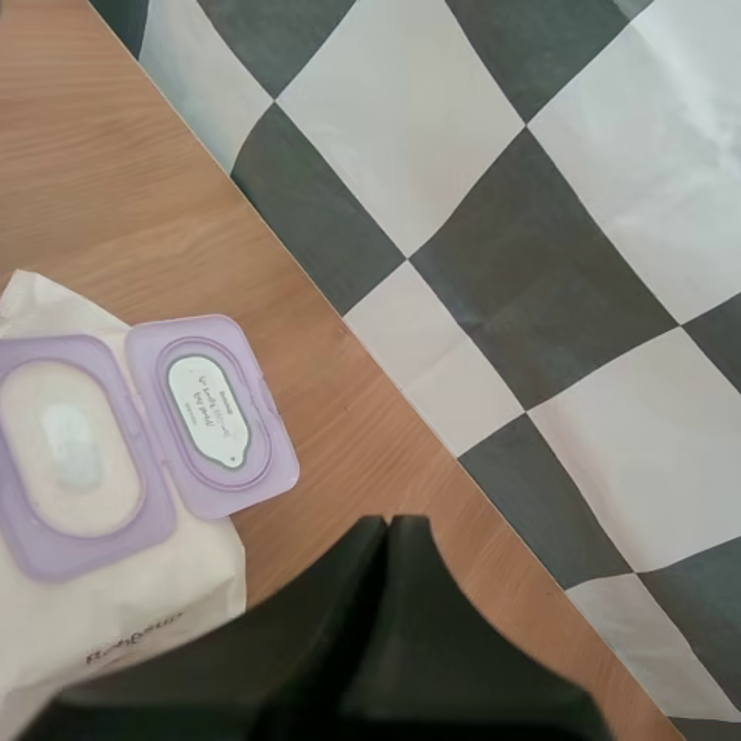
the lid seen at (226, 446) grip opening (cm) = 7
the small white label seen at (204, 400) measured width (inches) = 1
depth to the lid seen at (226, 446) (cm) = 32
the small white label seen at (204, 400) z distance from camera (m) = 0.32
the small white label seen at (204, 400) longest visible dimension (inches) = 3
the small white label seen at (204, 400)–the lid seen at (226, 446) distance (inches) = 1
